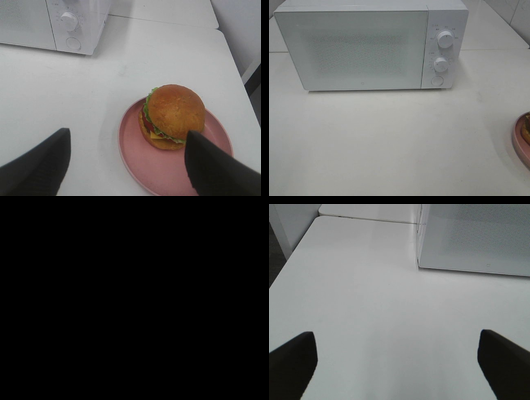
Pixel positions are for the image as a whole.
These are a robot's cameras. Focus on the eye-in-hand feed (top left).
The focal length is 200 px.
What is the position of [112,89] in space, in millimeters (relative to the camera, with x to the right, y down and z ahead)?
(-41, -2, 464)

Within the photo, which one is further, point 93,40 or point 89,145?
point 93,40

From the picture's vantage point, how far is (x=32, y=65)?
1.632 ft

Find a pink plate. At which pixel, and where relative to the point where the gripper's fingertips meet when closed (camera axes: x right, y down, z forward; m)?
(138,163), offset (0.014, 0.092, 0.225)

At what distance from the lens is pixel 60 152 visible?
9.9 cm

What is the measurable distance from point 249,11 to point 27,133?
65.8cm

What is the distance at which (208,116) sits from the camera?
0.399 m

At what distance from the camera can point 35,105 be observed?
0.421 meters

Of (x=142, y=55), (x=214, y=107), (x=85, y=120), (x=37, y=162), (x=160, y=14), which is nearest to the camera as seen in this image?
(x=37, y=162)

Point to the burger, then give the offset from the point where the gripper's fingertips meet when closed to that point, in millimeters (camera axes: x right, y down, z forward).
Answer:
[173,114], offset (67, 7, 198)

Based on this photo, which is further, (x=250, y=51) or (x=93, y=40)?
(x=250, y=51)

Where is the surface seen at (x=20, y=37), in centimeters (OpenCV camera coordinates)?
(-27.0, -13.1, 50.4)

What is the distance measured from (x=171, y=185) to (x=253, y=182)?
0.934ft

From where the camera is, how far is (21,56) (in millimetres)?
518

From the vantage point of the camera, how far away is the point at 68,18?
17.13 inches

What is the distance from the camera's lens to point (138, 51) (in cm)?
57.0

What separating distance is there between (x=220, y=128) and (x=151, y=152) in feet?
0.449

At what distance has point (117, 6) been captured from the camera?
732 millimetres

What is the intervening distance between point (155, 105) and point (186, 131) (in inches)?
2.46
